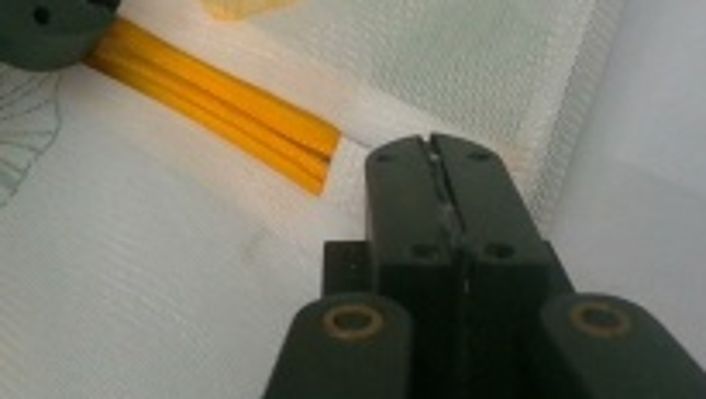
- From this vantage point, how far off is point (597,304)?
A) 6.8 centimetres B) 13.1 centimetres
- A
- Measure point (597,304) to point (136,349), straight line.
A) 19.8 centimetres B) 3.5 centimetres C) 11.2 centimetres D) 6.3 centimetres
- D
- I'd like the distance from the camera to point (594,70).
A) 1.5 centimetres B) 10.1 centimetres C) 2.8 centimetres D) 5.4 centimetres
- B
- I want to know how far point (136,349) is from the camera.
A) 10.3 centimetres B) 18.6 centimetres
- A
- Please tell me the depth of point (669,173) as seen from the camera.
A) 1.5 centimetres B) 2.9 centimetres C) 5.5 centimetres D) 10.3 centimetres
- D
- Point (359,39) is how far from the camera?
A) 10.6 centimetres B) 7.3 centimetres C) 15.5 centimetres
- A
- From where this photo was taken, how far away is point (439,15)?
A) 22.6 centimetres B) 10.4 centimetres
- B
- Need depth of point (535,32) from the camera.
A) 9.7 centimetres B) 13.7 centimetres
- A
